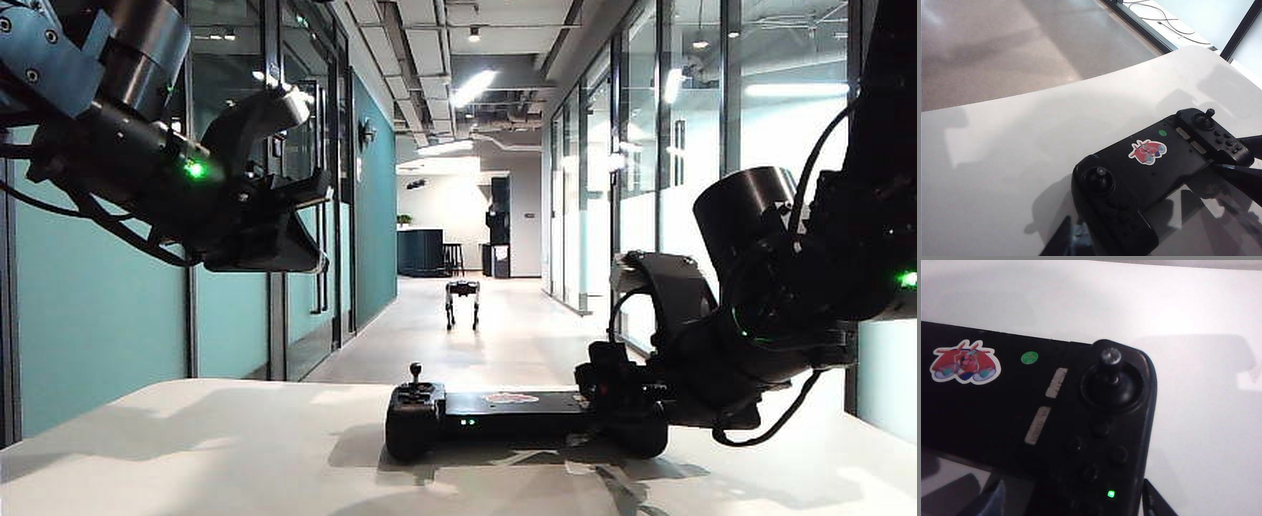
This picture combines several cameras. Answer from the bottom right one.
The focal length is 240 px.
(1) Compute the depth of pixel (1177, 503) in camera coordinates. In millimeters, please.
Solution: 113 millimeters.
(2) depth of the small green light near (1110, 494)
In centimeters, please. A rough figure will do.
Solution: 8 centimeters.
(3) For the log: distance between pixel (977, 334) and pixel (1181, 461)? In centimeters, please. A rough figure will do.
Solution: They're about 14 centimeters apart.
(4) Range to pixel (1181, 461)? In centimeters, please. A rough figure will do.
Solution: Somewhere near 12 centimeters.
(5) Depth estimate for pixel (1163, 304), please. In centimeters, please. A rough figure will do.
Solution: Around 19 centimeters.
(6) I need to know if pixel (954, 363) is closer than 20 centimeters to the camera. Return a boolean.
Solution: true
